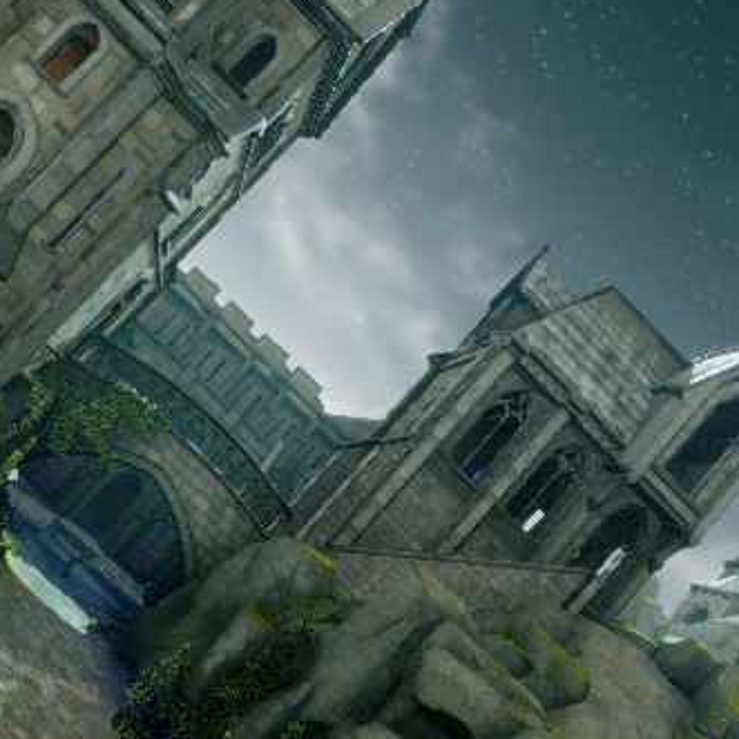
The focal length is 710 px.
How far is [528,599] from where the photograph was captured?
26175mm

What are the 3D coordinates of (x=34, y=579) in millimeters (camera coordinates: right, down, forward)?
(-11351, 7092, 22170)

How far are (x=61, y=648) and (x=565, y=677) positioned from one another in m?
15.3

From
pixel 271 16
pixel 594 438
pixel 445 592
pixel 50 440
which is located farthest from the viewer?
pixel 594 438

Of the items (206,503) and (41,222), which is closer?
(41,222)

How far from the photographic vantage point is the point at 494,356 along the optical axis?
29312mm

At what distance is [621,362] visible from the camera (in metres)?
32.7

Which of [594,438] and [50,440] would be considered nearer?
[50,440]

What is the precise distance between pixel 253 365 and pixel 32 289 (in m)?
26.3

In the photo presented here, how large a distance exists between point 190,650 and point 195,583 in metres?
2.75

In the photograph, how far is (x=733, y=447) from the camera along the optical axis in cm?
3126

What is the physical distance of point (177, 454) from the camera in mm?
22903

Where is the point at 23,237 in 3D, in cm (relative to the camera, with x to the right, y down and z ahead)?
(-937, -346, 1906)

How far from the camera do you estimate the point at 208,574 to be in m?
21.5

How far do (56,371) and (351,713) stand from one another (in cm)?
1367

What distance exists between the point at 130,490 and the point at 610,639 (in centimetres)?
3064

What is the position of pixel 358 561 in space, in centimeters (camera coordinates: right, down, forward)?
(-44, 687, 2460)

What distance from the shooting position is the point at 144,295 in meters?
26.4

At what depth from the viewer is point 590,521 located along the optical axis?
99.0 ft

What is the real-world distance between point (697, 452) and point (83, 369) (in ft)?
90.8

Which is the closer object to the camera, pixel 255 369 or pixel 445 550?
pixel 445 550

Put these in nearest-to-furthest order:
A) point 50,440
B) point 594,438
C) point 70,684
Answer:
1. point 70,684
2. point 50,440
3. point 594,438

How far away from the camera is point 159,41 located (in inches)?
807
